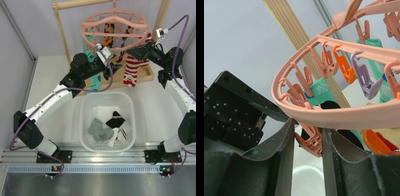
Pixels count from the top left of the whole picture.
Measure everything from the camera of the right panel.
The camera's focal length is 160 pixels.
Going straight from the pink clip peg seen at (309,143) to the point at (214,136) covers 13.8 centimetres.
In camera coordinates, the pink clip peg seen at (309,143) has a depth of 15.9 centimetres.
From where the picture was taken, the point at (244,7) is about 69.0 centimetres away.
Relative to the camera, the point at (261,51) sits at a depth of 77.2 centimetres.
Looking through the camera, the point at (226,12) is about 67.9 centimetres away.
The distance of the point at (318,139) from the point at (226,12) is about 73.0 centimetres.
The vector from the point at (248,161) to the point at (261,51) has a length of 78.6 centimetres.
The estimated depth of the point at (260,184) from the camera is 5.2 centimetres.
